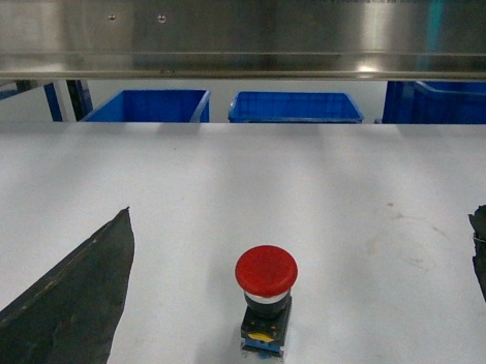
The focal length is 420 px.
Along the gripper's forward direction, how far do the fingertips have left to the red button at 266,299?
9.3 cm more.
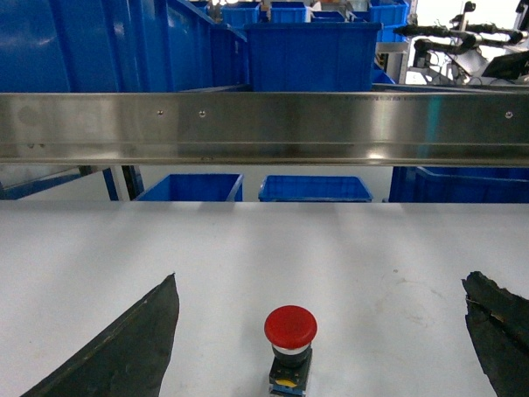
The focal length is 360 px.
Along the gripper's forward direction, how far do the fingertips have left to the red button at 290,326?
10.7 cm more.
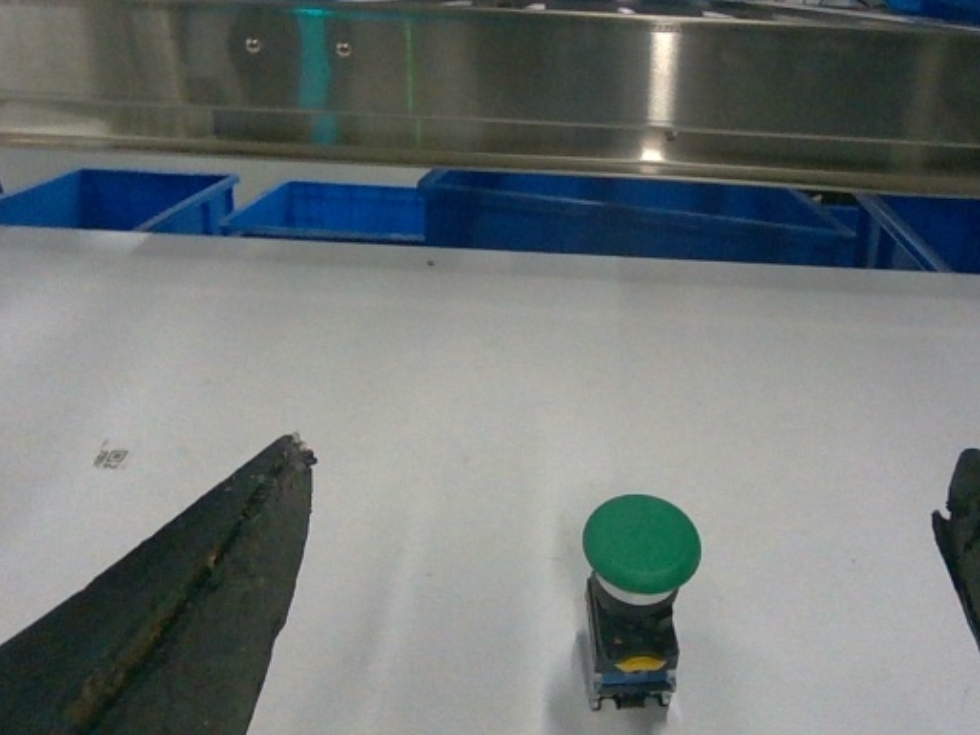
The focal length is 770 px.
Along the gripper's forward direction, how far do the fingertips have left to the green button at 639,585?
8.2 cm more.
